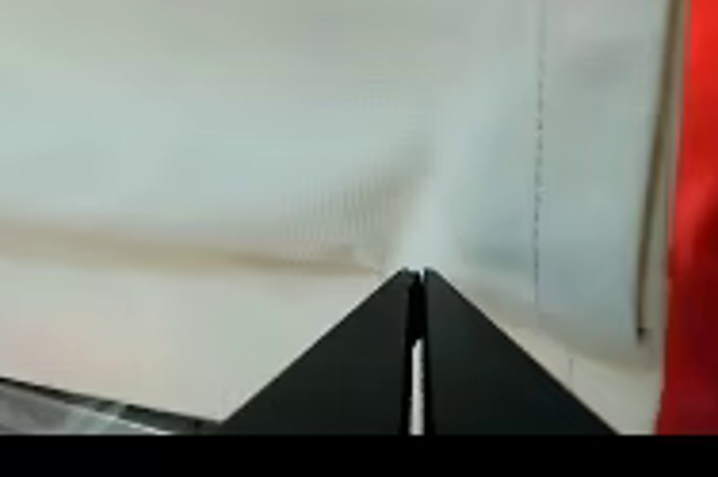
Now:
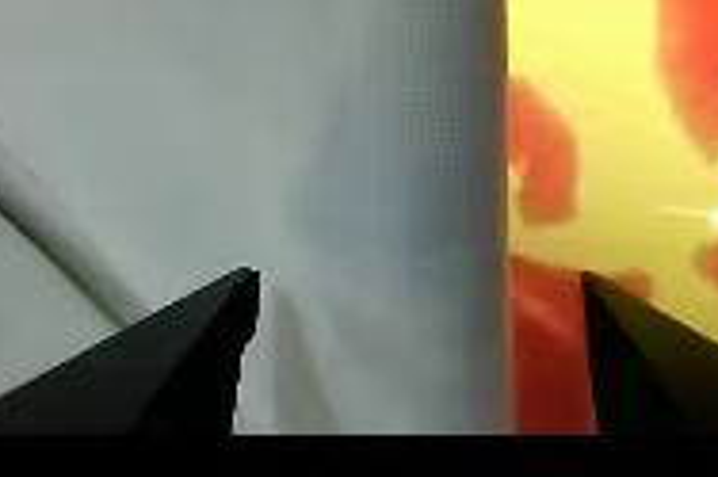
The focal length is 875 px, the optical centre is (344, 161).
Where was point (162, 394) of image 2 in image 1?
on the gripper
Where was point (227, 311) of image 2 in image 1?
on the gripper
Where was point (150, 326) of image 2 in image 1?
on the gripper
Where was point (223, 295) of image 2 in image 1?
on the gripper
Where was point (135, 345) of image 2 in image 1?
on the gripper
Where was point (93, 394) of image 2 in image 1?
on the gripper
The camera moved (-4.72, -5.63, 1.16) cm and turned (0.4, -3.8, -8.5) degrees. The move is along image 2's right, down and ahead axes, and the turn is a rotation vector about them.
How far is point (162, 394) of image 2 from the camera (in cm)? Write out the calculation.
Same point in image 1: it moves with the camera, so can't triangulate
Estimated depth ≈ 12.1 cm
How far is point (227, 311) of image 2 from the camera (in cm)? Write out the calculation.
Same point in image 1: it moves with the camera, so can't triangulate
Estimated depth ≈ 14.6 cm
